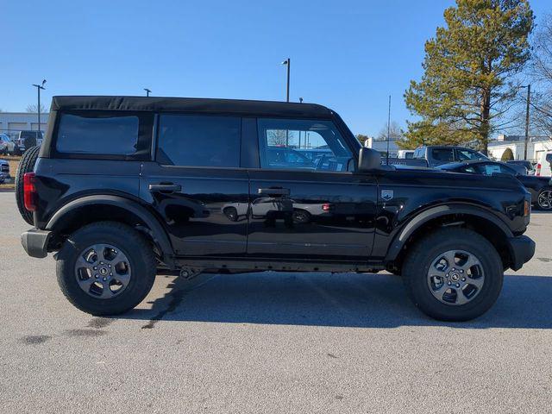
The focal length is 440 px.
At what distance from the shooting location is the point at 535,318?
433 centimetres

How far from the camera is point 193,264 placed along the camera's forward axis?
426 cm

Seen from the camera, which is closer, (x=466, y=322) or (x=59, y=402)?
(x=59, y=402)

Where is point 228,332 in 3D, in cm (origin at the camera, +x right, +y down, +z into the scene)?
(-42, 111, 389)

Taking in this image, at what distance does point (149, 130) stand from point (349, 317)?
8.66 ft

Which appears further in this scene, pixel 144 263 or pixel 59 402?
pixel 144 263

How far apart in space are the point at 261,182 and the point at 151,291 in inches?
78.7

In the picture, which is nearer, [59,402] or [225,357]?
[59,402]

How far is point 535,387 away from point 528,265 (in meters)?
3.95

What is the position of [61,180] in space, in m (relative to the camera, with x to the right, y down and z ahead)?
(-1.98, -0.24, 4.07)

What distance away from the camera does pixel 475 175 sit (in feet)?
14.1

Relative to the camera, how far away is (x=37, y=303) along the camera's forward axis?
4547mm

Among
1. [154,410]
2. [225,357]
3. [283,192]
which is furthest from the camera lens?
[283,192]

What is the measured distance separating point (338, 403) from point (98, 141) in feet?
10.2

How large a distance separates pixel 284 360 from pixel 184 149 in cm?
212

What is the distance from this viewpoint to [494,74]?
25625mm

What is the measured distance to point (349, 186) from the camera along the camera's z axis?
13.4 feet

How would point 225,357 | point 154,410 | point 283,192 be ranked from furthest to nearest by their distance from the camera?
point 283,192 > point 225,357 > point 154,410

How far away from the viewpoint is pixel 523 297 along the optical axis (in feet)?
16.2

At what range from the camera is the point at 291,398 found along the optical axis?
2.83 metres

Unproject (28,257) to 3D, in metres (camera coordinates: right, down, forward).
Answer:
(-3.59, 0.73, 6.38)

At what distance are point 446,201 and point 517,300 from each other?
1.71 m

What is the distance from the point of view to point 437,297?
414 centimetres
